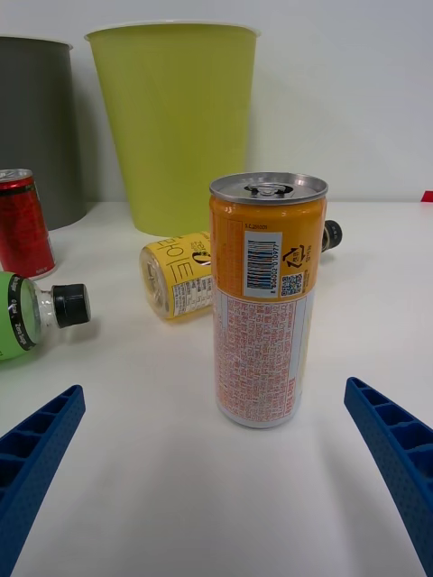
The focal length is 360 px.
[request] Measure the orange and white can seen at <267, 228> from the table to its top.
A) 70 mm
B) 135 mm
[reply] B)
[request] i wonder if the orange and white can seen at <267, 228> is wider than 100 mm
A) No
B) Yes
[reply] A)
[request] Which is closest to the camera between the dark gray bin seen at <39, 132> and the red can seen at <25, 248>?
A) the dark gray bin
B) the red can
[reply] B)
